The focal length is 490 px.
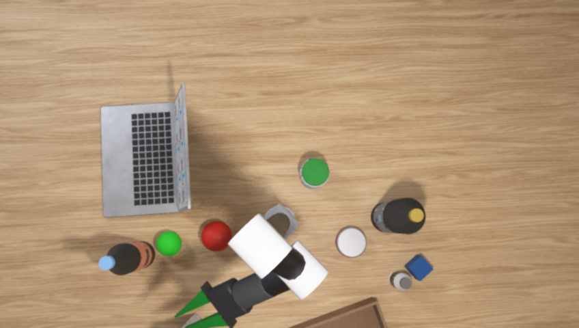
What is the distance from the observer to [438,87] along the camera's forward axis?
1.475m

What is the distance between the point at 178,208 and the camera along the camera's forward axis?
1.395 metres

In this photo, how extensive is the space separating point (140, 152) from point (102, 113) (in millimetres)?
161

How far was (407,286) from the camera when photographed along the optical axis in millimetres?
1300

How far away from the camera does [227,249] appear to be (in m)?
1.398

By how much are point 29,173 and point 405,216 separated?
1047 mm

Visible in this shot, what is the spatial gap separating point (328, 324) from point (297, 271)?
61.4 centimetres

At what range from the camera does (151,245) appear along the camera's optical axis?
138.3 centimetres

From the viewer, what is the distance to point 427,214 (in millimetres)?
1429

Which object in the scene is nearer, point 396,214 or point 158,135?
point 396,214

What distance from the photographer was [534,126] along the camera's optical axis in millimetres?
1471

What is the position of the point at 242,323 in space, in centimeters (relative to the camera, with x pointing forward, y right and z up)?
(137.5, -13.2, -44.3)

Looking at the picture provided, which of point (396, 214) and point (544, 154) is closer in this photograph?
point (396, 214)

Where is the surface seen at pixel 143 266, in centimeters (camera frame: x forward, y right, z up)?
(128.9, -38.2, -26.6)

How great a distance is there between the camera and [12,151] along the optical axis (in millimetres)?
1411

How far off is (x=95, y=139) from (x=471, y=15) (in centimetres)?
118.0

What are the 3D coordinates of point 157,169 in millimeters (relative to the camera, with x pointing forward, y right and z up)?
(1406, -376, -15)

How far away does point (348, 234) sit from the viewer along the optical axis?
4.525 ft

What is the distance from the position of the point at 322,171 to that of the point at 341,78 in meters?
0.312

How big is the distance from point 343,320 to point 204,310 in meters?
0.387

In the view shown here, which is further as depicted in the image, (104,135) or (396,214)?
(104,135)
